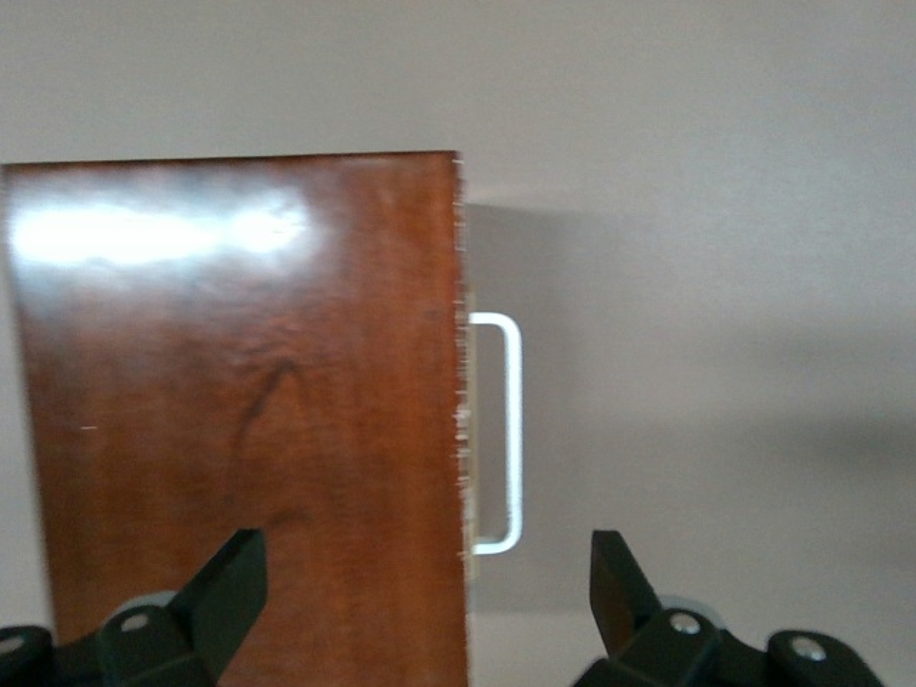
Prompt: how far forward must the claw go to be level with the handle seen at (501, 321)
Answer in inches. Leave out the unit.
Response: 8.3

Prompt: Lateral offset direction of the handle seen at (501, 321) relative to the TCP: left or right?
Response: right

